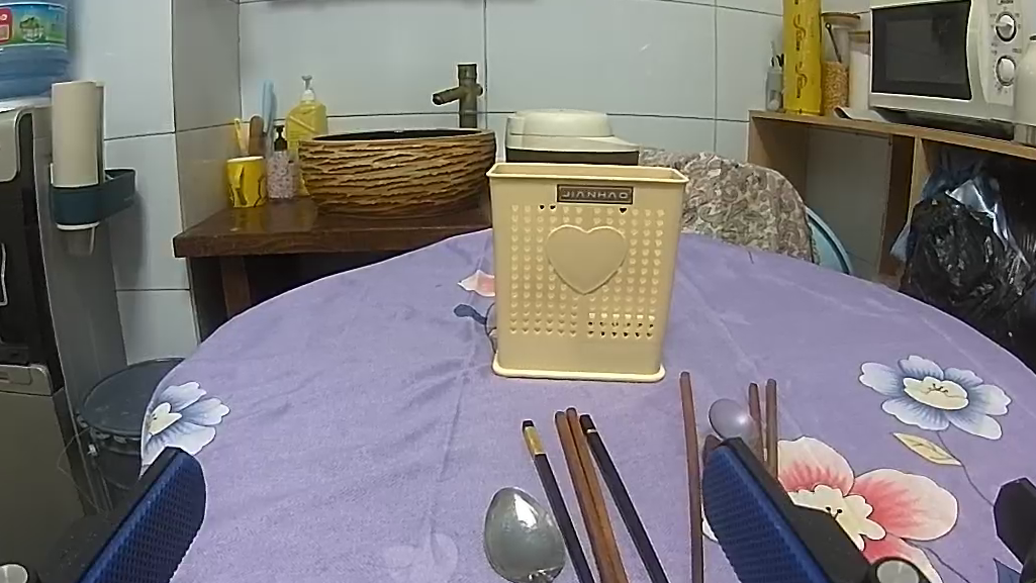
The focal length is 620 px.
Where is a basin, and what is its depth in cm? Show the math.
Position in the image: (386, 175)
Edge pixels: (396, 130), (399, 215)
Apparent size = sqrt((399 - 396)^2 + (215 - 130)^2) = 85 px
True size ≈ 14.8 cm
Distance from the camera = focal length * true size / apparent size = 620 * 14.8 / 85 = 108.0 cm
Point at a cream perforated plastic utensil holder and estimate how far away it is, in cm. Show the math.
Position in the image: (588, 238)
Edge pixels: (494, 269), (673, 275)
Apparent size = sqrt((673 - 494)^2 + (275 - 269)^2) = 179 px
True size ≈ 13.0 cm
Distance from the camera = focal length * true size / apparent size = 620 * 13.0 / 179 = 45.0 cm
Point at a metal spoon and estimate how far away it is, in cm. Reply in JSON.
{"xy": [527, 554], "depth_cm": 26.2}
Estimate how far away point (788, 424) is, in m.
0.372
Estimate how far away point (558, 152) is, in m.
0.974
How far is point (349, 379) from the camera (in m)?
0.465
